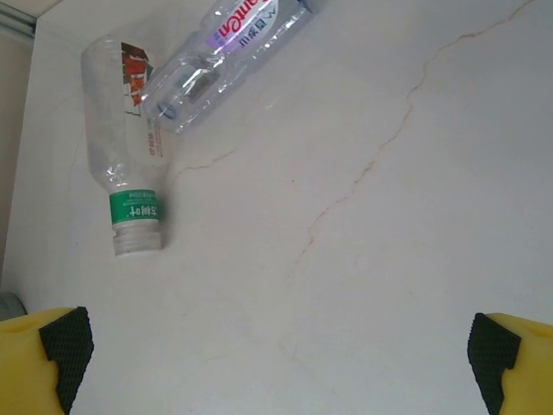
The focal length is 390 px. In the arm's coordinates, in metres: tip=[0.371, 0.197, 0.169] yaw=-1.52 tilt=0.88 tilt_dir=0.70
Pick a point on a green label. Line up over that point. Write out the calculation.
Green label: pixel (135, 206)
Going straight down, the gripper lands at: (442, 294)
Error right in the picture ≈ -0.240 m
Error up in the picture ≈ 0.065 m
Picture right, in the arm's axes = (cos(yaw), sin(yaw)) = (cos(-1.52), sin(-1.52)) = (0.051, -0.999)
Picture up, in the arm's axes = (-sin(yaw), cos(yaw)) = (0.999, 0.051)
Move = error right · picture right + error up · picture up = -0.240 · (0.051, -0.999) + 0.065 · (0.999, 0.051) = (0.053, 0.243) m
New position = tip + move = (0.371, 0.197) + (0.053, 0.243) = (0.424, 0.440) m
Distance to move = √(0.053² + 0.243²) = 0.249 m
Lined up to begin with (within 0.02 m)? 0.249 ≥ 0.02, so no
